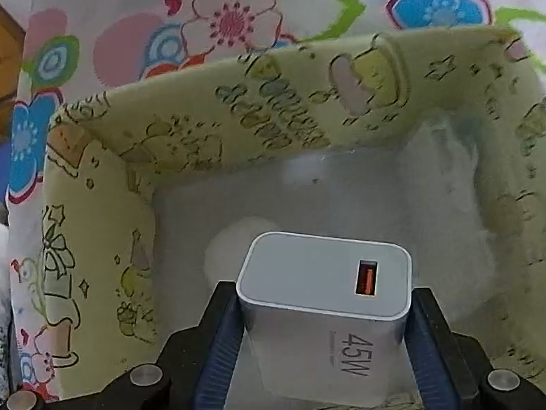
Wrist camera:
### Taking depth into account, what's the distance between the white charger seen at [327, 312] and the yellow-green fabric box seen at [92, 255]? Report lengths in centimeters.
10.6 cm

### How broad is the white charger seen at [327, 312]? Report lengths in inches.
1.7 in

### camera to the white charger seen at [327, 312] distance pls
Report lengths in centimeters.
10.7 cm

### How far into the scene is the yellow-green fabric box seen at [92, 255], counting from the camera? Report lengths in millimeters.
156 mm

